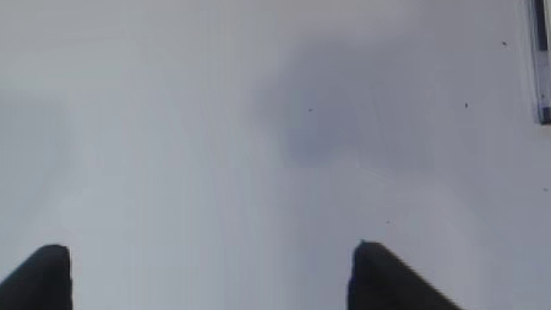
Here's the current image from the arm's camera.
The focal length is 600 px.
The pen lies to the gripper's right.
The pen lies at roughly 33.0 centimeters from the camera.
